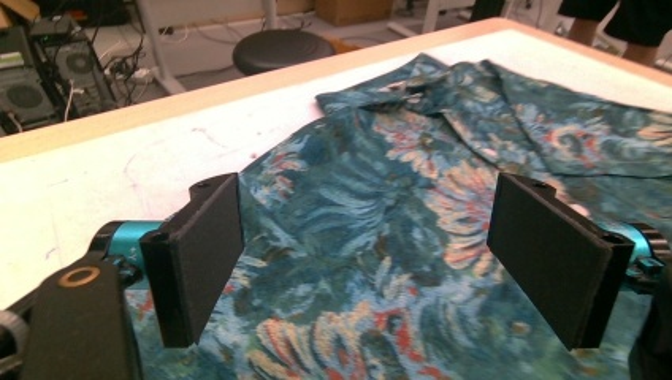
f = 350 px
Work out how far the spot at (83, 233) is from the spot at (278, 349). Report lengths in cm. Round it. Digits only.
15
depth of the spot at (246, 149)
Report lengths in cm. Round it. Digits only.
30
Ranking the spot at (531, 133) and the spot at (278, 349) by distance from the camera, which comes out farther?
spot at (531, 133)
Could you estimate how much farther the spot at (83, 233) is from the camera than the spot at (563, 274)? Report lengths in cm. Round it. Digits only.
15
